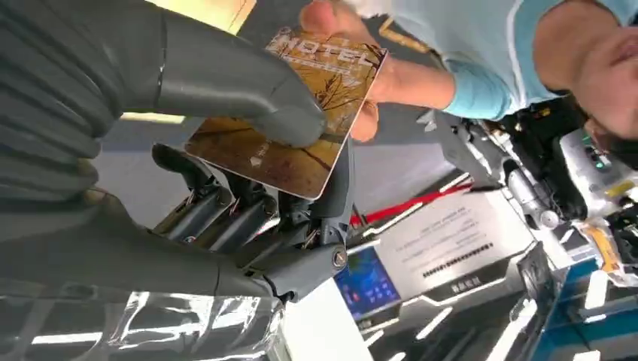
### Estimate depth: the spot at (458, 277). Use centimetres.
459.4

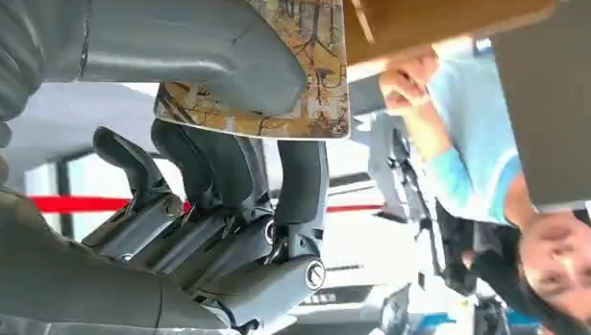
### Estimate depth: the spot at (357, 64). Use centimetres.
24.6

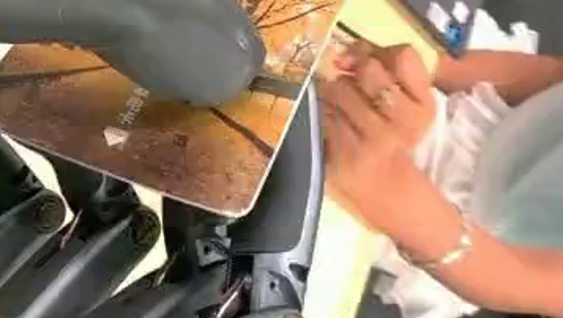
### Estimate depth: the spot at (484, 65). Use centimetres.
94.4

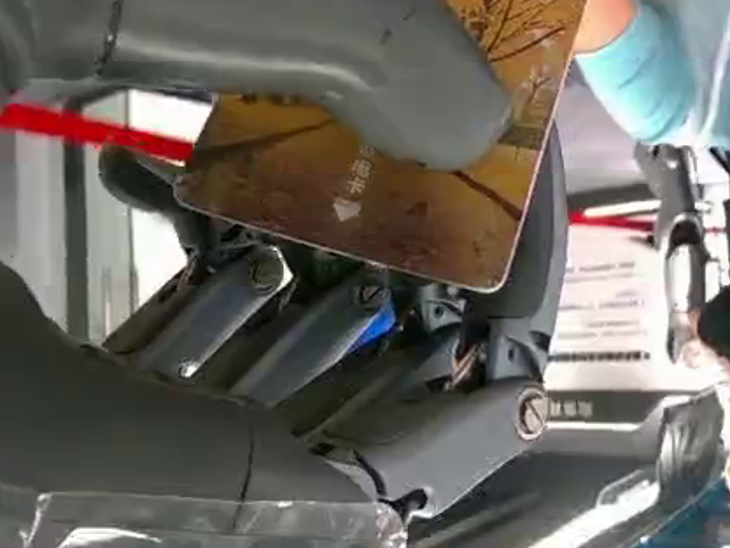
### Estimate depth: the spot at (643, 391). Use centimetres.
479.5

